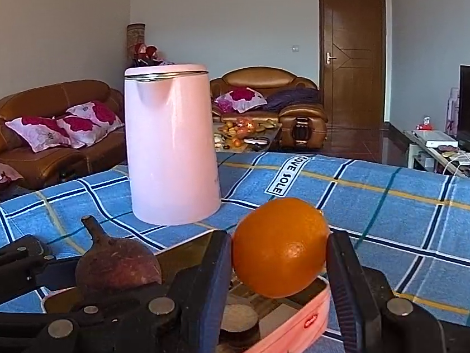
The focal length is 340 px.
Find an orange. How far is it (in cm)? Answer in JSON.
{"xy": [278, 245], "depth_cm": 11.1}
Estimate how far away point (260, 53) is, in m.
4.249
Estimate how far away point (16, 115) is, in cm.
201.8
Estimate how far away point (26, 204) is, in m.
0.408
